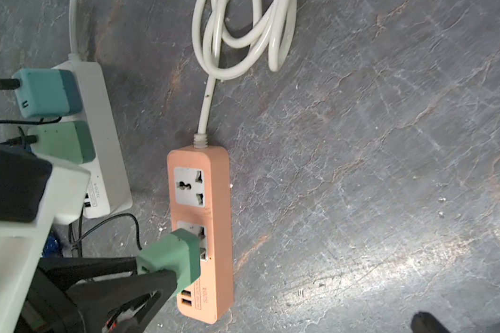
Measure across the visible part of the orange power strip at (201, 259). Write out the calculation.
Real size ~ 16.0 cm
Opposite edges: (197, 148), (204, 321)
Apparent size = sqrt((204 - 197)**2 + (321 - 148)**2) = 173 px
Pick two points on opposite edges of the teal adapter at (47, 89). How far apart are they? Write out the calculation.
Real size ~ 4.4 cm
Opposite edges: (46, 68), (49, 116)
Apparent size = sqrt((49 - 46)**2 + (116 - 68)**2) = 48 px
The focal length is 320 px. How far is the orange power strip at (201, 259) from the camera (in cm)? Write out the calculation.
Depth = focal length * real size / apparent size = 320 * 16.0 / 173 = 29.6 cm
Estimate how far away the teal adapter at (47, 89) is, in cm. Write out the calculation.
Depth = focal length * real size / apparent size = 320 * 4.4 / 48 = 29.3 cm
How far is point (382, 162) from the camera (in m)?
0.246
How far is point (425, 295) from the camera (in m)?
0.250
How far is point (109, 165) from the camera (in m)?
0.349
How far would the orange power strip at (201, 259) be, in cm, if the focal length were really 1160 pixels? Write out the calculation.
Depth = focal length * real size / apparent size = 1160 * 16.0 / 173 = 107.3 cm
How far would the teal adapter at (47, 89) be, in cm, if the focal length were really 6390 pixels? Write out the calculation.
Depth = focal length * real size / apparent size = 6390 * 4.4 / 48 = 585.8 cm
